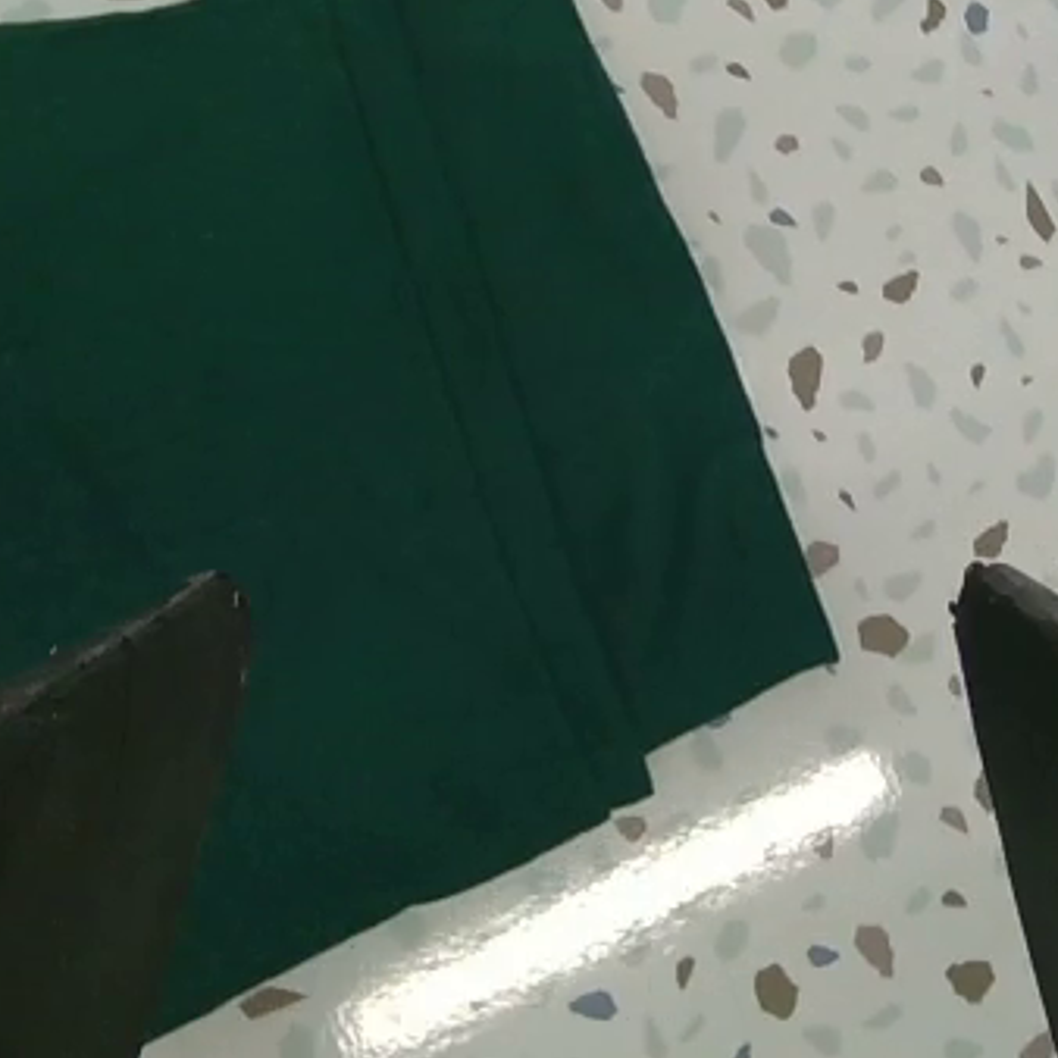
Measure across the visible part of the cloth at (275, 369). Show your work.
Real size ≈ 30.3 cm
Endpoints: (140, 13), (471, 882)
Size in pixels = √((471 − 140)² + (882 − 13)²) = 930 px
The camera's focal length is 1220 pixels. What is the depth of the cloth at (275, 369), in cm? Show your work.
Distance from the camera = focal length × real size / size in pixels = 1220 × 30.3 / 930 = 39.7 cm
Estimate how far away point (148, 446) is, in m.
0.386
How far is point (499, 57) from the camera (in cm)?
43.0
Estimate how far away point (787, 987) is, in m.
0.421
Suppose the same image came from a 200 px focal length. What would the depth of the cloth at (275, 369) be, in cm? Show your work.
Distance from the camera = focal length × real size / size in pixels = 200 × 30.3 / 930 = 6.5 cm
